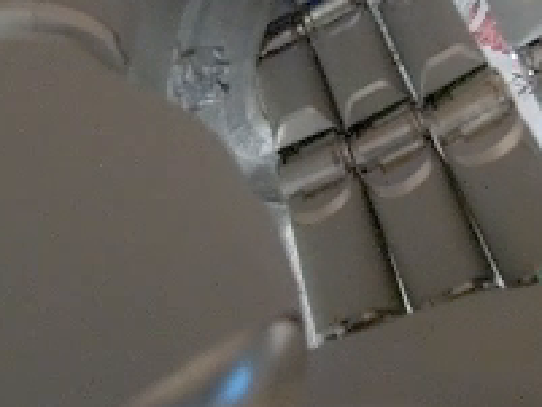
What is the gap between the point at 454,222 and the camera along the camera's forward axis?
0.099 m

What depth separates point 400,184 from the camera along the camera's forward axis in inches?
4.07

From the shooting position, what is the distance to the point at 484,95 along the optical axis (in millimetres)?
101

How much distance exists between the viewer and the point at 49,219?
0.182ft

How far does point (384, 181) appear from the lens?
10.5cm

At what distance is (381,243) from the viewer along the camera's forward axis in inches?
4.09

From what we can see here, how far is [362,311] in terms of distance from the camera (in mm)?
97

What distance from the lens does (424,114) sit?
105 mm
